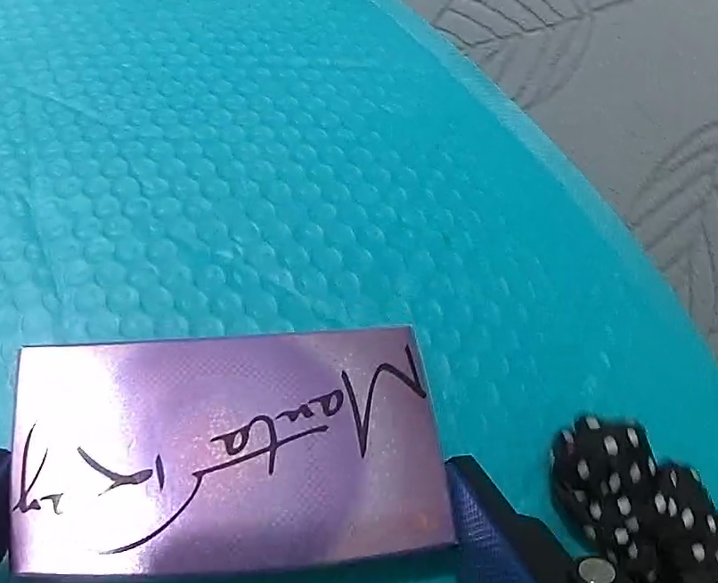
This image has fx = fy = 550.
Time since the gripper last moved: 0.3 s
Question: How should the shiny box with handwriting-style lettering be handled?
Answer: Grip it gently by its sides so that it doesn't get crushed or scratched.

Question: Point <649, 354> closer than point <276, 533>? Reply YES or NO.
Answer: NO

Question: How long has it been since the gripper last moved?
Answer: It has been 0.3 s since the gripper last moved.

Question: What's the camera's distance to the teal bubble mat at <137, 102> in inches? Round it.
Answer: 6

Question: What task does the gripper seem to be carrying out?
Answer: It seems to be picking up or moving a shiny purple box.

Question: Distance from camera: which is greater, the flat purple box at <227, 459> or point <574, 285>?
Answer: point <574, 285>

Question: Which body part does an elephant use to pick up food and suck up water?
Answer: An elephant uses its trunk.

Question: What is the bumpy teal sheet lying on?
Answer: A grey surface with a leaf pattern

